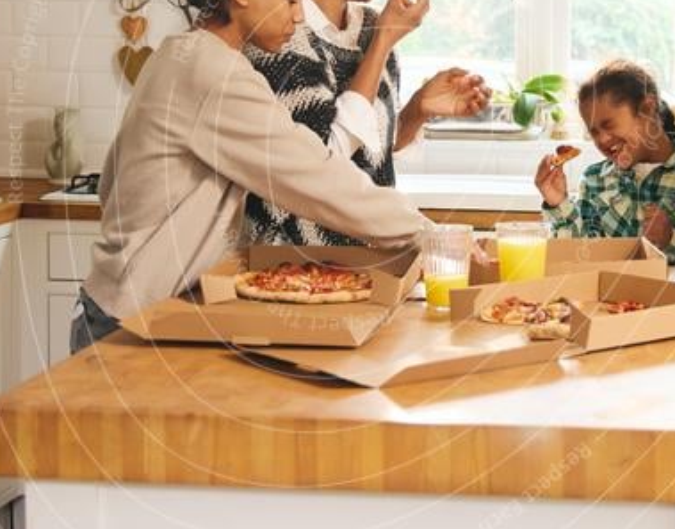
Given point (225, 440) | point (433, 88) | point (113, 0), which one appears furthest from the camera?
point (113, 0)

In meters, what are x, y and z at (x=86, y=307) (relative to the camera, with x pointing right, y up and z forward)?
(-0.40, -0.07, 2.60)

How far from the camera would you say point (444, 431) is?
5.79 feet

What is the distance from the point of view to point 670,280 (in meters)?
2.33

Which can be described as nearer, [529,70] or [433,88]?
[433,88]

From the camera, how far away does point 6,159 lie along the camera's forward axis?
4814 millimetres

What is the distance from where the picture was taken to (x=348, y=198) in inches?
92.8

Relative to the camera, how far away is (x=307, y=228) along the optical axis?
2834 mm

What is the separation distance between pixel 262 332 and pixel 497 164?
8.54ft

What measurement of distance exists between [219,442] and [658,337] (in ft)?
2.13

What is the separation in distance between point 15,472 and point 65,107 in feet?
9.77

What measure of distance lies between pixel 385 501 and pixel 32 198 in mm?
2705

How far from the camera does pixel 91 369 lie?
2.03 meters

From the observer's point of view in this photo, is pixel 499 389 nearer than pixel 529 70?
Yes

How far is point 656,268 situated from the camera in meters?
2.33

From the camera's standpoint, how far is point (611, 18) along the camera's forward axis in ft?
15.6

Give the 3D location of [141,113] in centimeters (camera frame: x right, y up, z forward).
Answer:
(-29, 23, 245)

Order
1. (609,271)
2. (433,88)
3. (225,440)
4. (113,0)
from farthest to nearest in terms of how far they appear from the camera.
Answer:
(113,0) > (433,88) > (609,271) > (225,440)

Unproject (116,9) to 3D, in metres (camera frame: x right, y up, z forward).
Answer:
(-0.63, 0.73, 4.68)

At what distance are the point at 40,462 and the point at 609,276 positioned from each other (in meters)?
0.90

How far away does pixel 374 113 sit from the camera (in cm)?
288

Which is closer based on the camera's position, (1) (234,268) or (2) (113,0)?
(1) (234,268)

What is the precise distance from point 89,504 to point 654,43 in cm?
323
